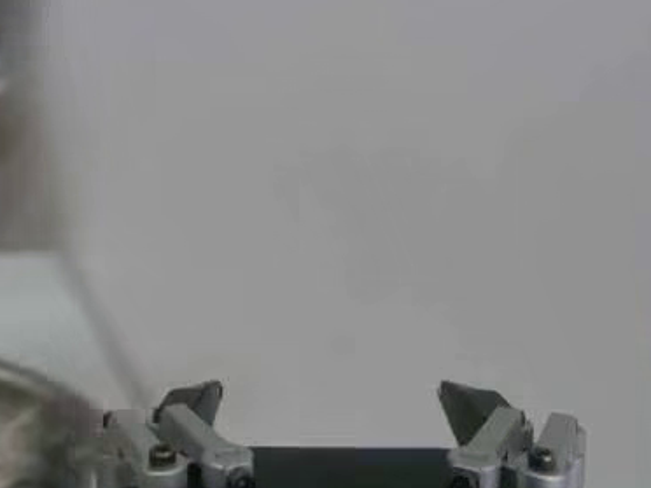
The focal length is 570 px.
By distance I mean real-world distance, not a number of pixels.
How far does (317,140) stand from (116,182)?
1.227 ft

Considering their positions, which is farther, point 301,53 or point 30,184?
point 30,184

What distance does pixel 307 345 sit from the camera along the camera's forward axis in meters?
0.488

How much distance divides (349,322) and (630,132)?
0.780 feet

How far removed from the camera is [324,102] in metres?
0.449

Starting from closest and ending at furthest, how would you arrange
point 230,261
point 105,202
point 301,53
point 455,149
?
point 455,149, point 301,53, point 230,261, point 105,202

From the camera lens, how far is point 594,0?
30.2 cm

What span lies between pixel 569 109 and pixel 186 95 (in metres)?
0.408

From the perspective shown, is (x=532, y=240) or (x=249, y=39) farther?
(x=249, y=39)

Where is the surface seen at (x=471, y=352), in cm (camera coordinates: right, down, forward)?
(9.3, 7.0, 36.9)

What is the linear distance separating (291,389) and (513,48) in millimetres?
325

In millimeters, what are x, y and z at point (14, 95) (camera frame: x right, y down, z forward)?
(-545, -261, 988)

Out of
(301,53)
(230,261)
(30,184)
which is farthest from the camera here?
(30,184)

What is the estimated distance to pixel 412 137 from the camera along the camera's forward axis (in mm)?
390

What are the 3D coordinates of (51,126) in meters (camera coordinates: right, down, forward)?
(-0.430, -0.183, 0.885)

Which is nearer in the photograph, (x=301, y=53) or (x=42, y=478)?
(x=42, y=478)

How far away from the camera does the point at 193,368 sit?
0.624 m

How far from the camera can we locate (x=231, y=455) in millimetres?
146

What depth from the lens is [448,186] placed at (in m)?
0.372

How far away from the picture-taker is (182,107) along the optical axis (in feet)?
2.000

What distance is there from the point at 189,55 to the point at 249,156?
0.480 feet

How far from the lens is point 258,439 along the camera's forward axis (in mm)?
537

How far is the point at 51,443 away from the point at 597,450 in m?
0.333
